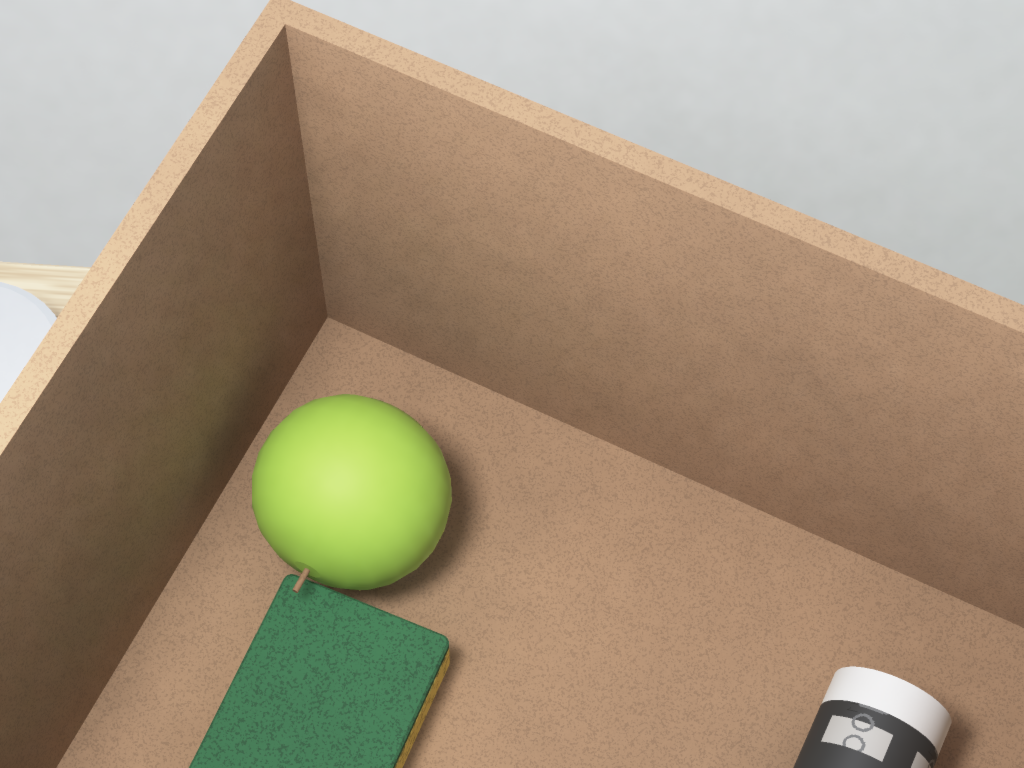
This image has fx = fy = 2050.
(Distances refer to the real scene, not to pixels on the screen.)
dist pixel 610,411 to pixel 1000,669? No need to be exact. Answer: 19 centimeters.
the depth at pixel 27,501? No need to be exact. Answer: 68 centimeters.
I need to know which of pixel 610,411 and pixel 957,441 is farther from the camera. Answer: Pixel 610,411.
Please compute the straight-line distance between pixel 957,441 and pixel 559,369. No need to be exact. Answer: 18 centimeters.
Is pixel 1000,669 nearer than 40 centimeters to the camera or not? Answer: No.
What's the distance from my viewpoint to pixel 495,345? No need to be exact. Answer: 85 centimeters.
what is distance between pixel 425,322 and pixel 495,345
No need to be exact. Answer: 3 centimeters.
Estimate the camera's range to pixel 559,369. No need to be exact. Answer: 85 centimeters.
